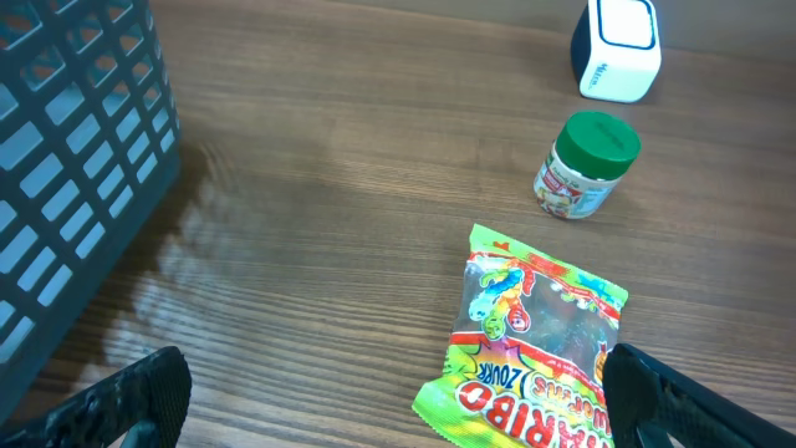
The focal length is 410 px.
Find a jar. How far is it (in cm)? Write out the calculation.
Pixel: (595, 149)
Opposite edges: (556, 215), (615, 117)
Apparent size = sqrt((615 - 556)^2 + (215 - 117)^2) = 114 px
Physical size: about 10.2 cm
Distance from the camera = focal length * physical size / apparent size = 410 * 10.2 / 114 = 36.7 cm
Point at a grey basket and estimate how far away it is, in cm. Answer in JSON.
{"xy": [90, 123], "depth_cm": 25.3}
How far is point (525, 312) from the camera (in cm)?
29.1
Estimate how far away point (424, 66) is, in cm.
53.2
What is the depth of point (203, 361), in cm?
28.5
